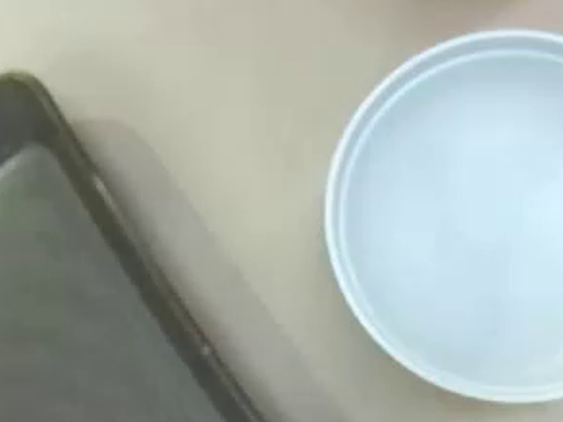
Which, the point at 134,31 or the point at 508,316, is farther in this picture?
the point at 134,31

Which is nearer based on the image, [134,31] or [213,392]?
[213,392]

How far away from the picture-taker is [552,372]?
0.21 metres

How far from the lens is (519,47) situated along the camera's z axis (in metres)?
0.23

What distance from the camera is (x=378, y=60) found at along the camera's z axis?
0.26 m

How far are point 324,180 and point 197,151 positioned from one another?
0.165 ft

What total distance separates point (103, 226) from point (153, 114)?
5.1cm

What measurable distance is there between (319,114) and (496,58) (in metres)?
0.07

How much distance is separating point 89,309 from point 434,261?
12.4cm

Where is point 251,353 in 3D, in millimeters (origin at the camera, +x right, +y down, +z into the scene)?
(-11, 51, 247)

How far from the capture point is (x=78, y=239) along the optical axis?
0.829 feet

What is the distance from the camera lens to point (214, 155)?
0.867 ft

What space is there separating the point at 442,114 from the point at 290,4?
81 mm

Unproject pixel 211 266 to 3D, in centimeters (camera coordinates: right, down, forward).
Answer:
(-2.6, 2.1, 25.6)

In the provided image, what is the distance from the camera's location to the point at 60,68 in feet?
0.92

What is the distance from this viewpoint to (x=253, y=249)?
0.837 feet

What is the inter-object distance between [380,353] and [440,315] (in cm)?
2.7

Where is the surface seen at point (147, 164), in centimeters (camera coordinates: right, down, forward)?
(-5.2, -1.8, 26.7)

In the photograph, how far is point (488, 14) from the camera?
0.26 m

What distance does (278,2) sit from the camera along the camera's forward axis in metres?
0.27
